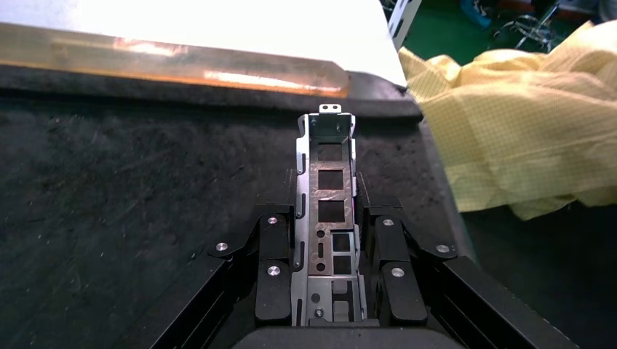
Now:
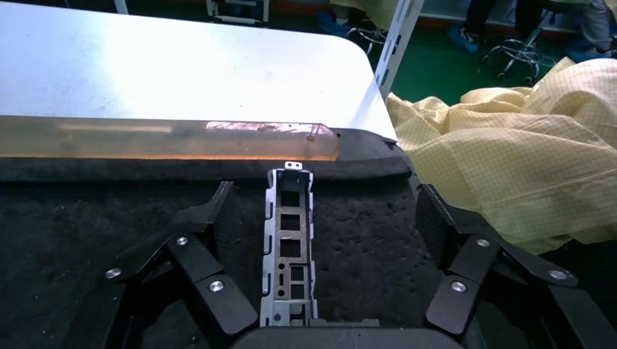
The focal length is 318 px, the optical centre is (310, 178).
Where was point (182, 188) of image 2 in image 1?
[184, 112]
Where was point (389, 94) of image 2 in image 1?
[401, 48]
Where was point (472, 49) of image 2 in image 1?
[484, 23]
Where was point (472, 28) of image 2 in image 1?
[486, 2]
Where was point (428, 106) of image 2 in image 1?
[440, 63]
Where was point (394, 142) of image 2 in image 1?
[405, 89]
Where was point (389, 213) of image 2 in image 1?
[398, 155]
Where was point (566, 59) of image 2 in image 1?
[588, 23]
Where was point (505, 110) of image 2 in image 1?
[520, 70]
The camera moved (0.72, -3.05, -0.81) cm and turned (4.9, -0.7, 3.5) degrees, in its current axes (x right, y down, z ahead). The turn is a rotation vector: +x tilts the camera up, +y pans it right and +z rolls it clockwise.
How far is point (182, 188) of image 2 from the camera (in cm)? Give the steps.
Same point in image 1: (184, 112)
Lens distortion: small
Corrected for the turn = (184, 112) rotated by (-4.9, 0.7, -3.5) degrees = (187, 148)
Parallax in y = 148 − 188 = -40 px
Pixels from centre = 148 − 178 = -30 px
Depth = (focal length × move down − pixels from centre × move ahead) / parallax = (318 × (-3.05) − (-30) × (-0.81)) / (-40) = (-969.9 − 24.3) / (-40) = -994.2 / (-40) = 24.9 cm
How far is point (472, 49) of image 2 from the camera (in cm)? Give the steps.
Same point in image 1: (484, 23)
Lens distortion: small
Corrected for the turn = (484, 23) rotated by (-4.9, 0.7, -3.5) degrees = (474, 45)
Parallax in y = 45 − 49 = -4 px, too small to triangulate
Depth ≈ 224.3 cm
